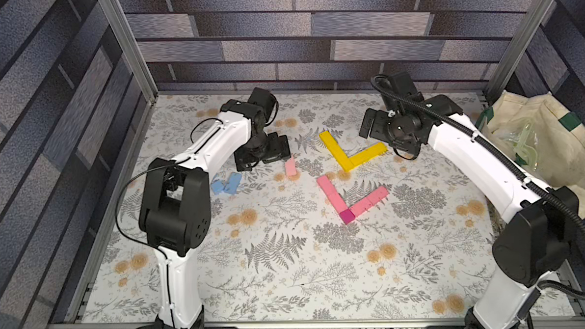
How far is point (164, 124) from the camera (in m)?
1.150
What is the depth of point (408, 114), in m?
0.614
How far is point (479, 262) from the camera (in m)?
0.871
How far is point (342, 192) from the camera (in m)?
0.993
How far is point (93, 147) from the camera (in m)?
0.942
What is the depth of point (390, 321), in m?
0.798
